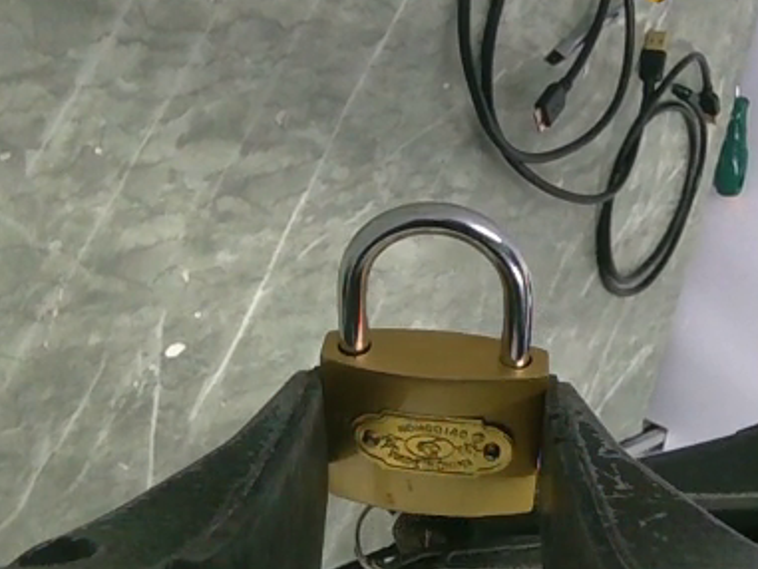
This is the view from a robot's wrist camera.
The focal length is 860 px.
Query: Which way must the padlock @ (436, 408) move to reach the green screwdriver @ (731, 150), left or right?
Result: right
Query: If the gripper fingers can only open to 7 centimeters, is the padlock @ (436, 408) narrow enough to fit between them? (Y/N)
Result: Y
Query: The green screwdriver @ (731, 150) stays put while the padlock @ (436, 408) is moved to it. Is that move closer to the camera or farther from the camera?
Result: farther
